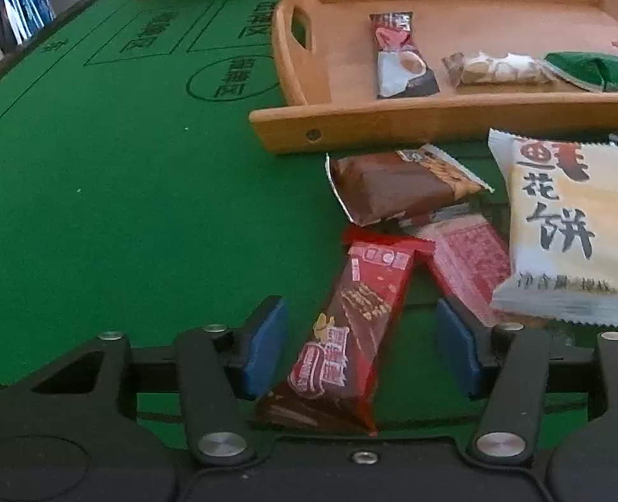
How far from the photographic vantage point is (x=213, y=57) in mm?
384

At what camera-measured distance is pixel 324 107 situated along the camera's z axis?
9.48 inches

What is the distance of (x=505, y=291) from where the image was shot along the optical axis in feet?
0.486

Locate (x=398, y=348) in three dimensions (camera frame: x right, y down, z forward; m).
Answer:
(0.030, 0.034, 0.160)

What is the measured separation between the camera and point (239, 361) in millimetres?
102

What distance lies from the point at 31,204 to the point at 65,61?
0.260 metres

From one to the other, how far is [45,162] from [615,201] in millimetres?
343

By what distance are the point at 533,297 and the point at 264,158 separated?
0.170 m

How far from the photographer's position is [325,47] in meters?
0.344

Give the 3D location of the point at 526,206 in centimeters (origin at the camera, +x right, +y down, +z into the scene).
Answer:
(8.4, -1.6, 17.1)

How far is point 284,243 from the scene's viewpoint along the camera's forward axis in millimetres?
217

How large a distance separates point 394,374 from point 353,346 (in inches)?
0.87

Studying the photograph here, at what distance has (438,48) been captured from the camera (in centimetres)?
33.6

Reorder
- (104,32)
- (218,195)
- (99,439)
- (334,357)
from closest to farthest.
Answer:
(99,439) → (334,357) → (218,195) → (104,32)

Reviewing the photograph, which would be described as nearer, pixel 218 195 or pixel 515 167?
pixel 515 167

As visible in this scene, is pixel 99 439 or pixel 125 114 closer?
pixel 99 439

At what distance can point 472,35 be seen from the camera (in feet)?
1.151

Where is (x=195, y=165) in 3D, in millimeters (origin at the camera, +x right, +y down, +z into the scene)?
(-67, -49, 270)

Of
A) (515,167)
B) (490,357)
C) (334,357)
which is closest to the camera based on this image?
(490,357)

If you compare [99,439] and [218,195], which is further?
[218,195]

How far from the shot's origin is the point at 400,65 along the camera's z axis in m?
0.277

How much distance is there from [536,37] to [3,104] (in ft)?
1.656

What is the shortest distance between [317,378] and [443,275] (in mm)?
68
